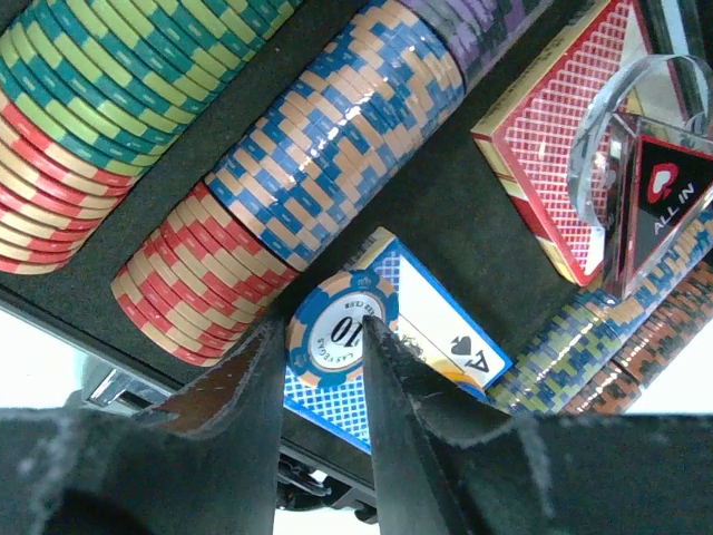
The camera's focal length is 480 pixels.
Out of the red-patterned deck located at (550, 166) and the spot at pixel (66, 208), closest to the camera is the spot at pixel (66, 208).
From the camera's viewpoint, the farther of the blue-backed card deck located at (438, 334) and the spot at pixel (176, 93) is the blue-backed card deck located at (438, 334).
The camera sees the spot at pixel (62, 154) at a depth of 9.4 cm.
Comparing the spot at pixel (262, 146) with the spot at pixel (311, 307), the object at greater depth is the spot at pixel (311, 307).
From the look of it, the spot at pixel (414, 221) is 16.0 cm from the camera.
The camera is separated from the spot at pixel (107, 30) by 8.9 cm.
The blue-backed card deck located at (438, 334) and the red-patterned deck located at (550, 166) sit about 7.0 cm from each other.
Taking depth into account, the spot at pixel (311, 307) and the spot at pixel (66, 208) are 7.0 cm apart.
